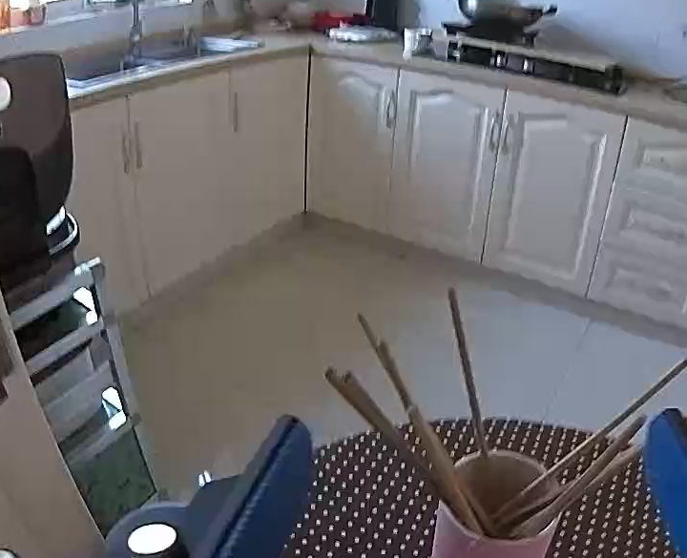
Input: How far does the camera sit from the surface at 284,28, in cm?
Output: 245.6 cm
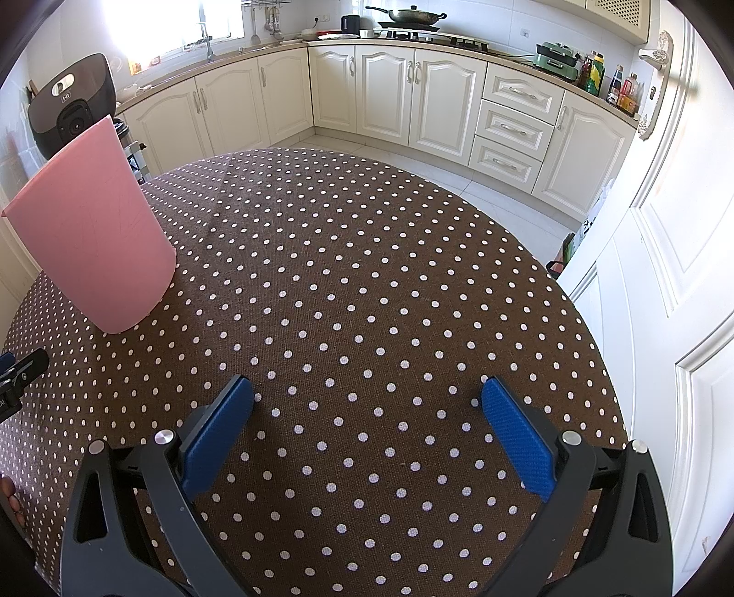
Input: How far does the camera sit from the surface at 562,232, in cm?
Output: 119.2 cm
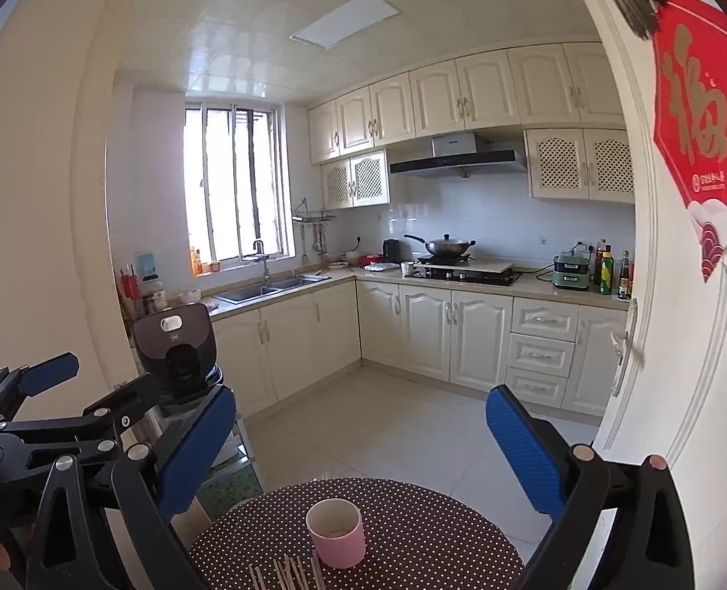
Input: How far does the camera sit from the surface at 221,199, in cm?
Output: 211.2 cm
